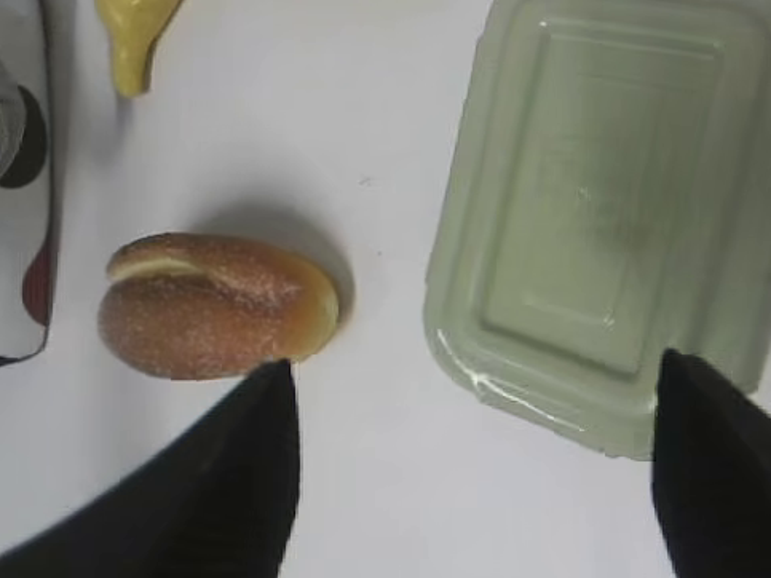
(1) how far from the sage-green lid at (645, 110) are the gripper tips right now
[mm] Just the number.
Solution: 126
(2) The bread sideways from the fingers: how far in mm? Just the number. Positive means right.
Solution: -106
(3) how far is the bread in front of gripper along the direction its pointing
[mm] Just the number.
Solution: 175
